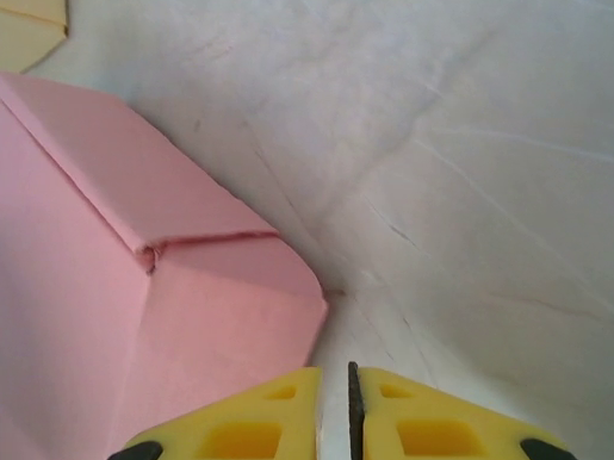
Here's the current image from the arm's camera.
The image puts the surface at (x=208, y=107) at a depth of 151 millimetres.
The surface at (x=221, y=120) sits 147 millimetres from the camera.
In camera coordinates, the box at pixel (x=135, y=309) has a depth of 105 millimetres.
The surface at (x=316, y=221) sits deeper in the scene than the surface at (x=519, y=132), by 37 millimetres.
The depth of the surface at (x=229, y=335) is 110 millimetres.
